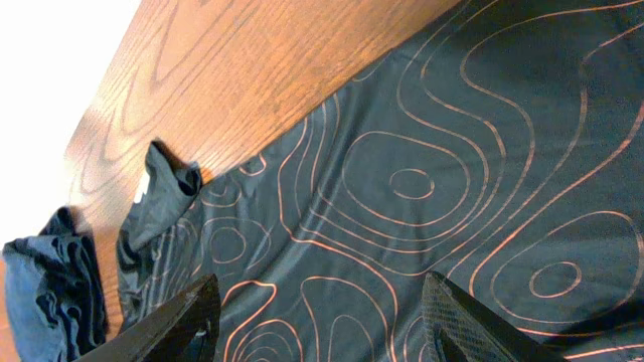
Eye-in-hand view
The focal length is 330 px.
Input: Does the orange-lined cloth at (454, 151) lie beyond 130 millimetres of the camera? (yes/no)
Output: Yes
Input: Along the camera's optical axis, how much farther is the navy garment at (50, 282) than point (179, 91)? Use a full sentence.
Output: From the viewpoint, the navy garment at (50, 282) is farther than point (179, 91) by approximately 167 millimetres.
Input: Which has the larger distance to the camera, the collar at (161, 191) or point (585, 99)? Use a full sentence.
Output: Checking the collar at (161, 191) against point (585, 99), the farther from the camera turns out to be the collar at (161, 191).
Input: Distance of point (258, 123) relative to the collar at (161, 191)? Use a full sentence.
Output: The vector from the collar at (161, 191) to point (258, 123) has a length of 179 millimetres.
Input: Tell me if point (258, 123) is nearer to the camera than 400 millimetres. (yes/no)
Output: Yes
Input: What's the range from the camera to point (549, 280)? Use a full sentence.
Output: From where the picture was taken, point (549, 280) is about 174 millimetres away.
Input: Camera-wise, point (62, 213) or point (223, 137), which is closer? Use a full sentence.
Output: From the camera's viewpoint, the closer of point (62, 213) and point (223, 137) is point (223, 137).
